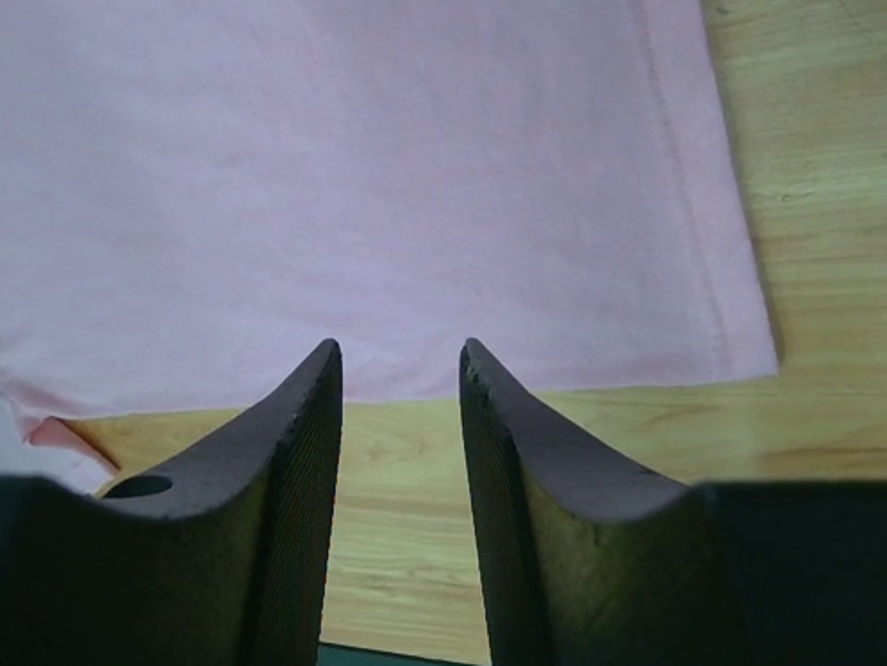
TCP to the shirt seen at (379,158) along tool axis (centimetres):
12.3
side shift to align with the shirt seen at (379,158) (centimetres):
left: 0.9
